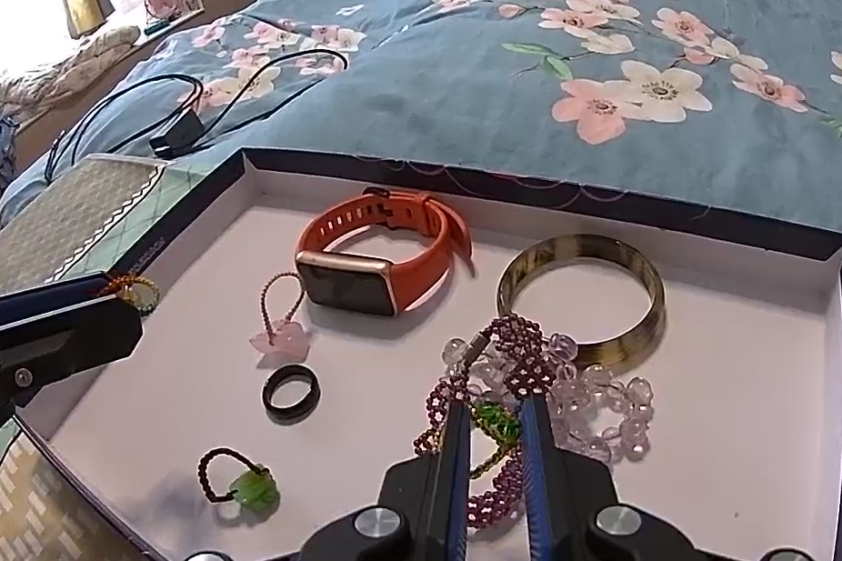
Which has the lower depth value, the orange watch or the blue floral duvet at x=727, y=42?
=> The orange watch
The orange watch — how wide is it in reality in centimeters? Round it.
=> Approximately 7 centimeters
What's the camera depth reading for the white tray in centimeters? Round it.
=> Approximately 16 centimeters
